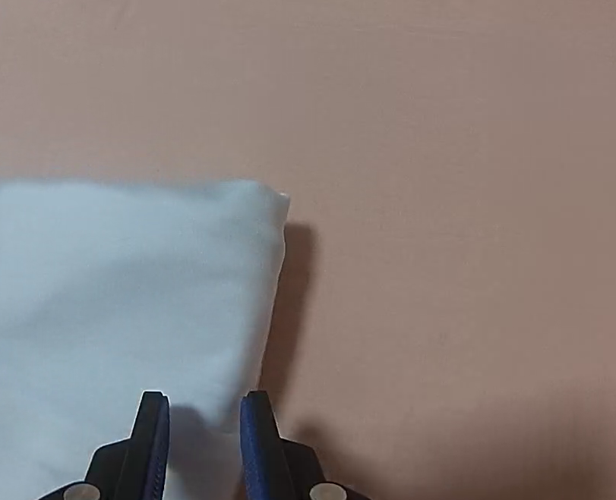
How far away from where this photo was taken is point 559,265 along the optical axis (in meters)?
0.15

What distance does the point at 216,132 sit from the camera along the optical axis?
7.99 inches

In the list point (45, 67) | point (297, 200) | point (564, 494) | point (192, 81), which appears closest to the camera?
point (564, 494)

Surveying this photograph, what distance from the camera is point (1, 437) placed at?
112mm

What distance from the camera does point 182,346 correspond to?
0.401ft

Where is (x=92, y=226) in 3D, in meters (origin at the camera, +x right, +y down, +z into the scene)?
(-0.065, -0.008, 0.132)

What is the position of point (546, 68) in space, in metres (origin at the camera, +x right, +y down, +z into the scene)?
(0.112, -0.082, 0.182)

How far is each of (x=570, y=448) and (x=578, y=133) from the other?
11.9 cm

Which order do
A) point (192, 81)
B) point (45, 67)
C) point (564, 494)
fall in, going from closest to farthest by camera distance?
point (564, 494) → point (192, 81) → point (45, 67)

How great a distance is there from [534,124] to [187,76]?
0.541ft

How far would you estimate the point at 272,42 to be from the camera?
0.714 ft

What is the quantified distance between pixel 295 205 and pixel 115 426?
105 mm

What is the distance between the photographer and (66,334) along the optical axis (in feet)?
0.40

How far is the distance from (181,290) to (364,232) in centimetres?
7.3

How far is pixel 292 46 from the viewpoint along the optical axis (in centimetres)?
21.4

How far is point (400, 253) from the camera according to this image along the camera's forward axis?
16.5 centimetres

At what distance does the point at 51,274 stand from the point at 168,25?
0.18m

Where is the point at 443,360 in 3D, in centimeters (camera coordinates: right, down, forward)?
(4.6, 3.5, 14.8)

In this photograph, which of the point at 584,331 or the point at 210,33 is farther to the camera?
the point at 210,33

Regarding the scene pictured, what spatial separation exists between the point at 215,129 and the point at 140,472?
163 mm

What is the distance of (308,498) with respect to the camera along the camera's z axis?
0.229 feet

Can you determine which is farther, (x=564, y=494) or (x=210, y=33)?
(x=210, y=33)

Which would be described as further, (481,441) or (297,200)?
(297,200)
